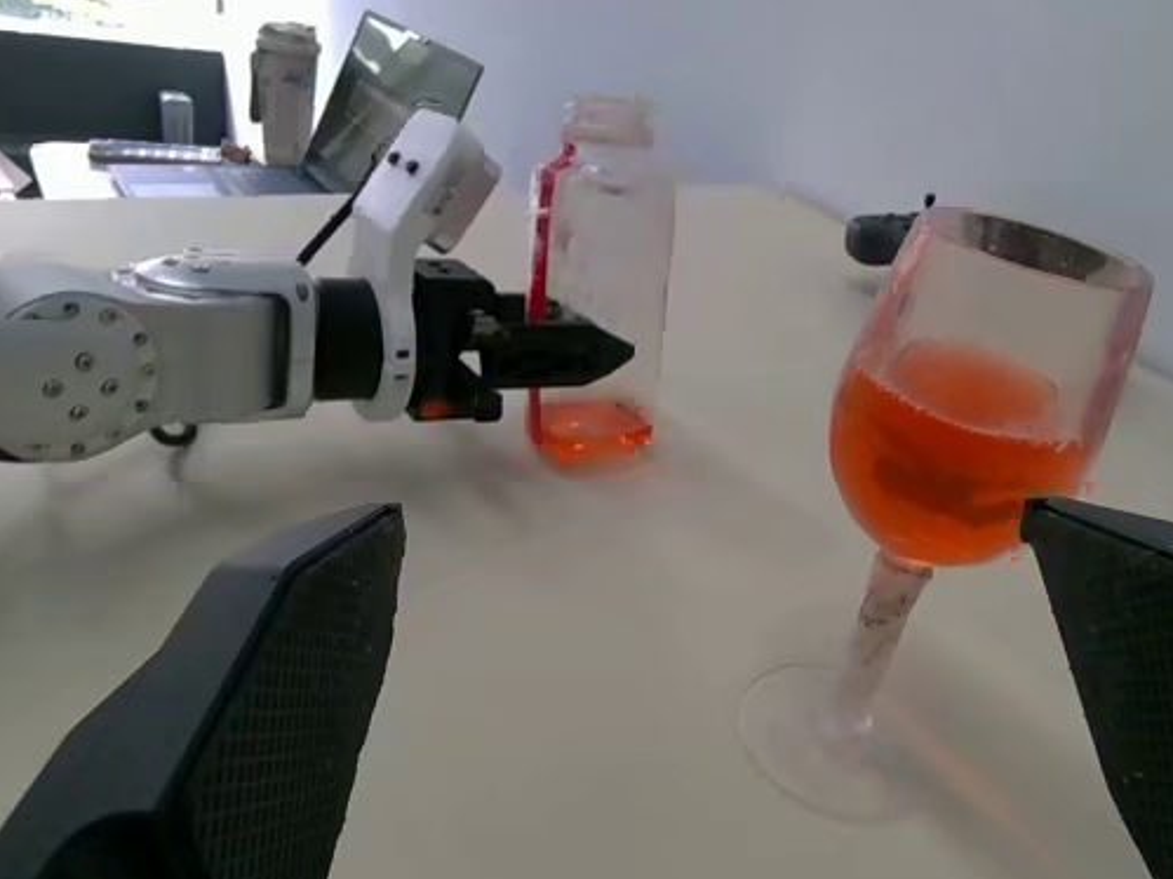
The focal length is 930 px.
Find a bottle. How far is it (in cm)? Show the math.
Pixel: (600, 198)
Endpoints: (592, 463), (608, 96)
Apparent size = sqrt((608 - 592)^2 + (463 - 96)^2) = 367 px
Actual size: about 16.2 cm
Depth = focal length * actual size / apparent size = 930 * 16.2 / 367 = 41.1 cm
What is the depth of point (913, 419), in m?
0.219
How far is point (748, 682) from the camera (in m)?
0.327
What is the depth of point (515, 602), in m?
0.344
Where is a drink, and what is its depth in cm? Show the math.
Pixel: (950, 443)
Endpoints: (846, 501), (1056, 396)
Apparent size = sqrt((1056 - 846)^2 + (501 - 396)^2) = 235 px
Actual size: about 5.7 cm
Depth = focal length * actual size / apparent size = 930 * 5.7 / 235 = 22.6 cm
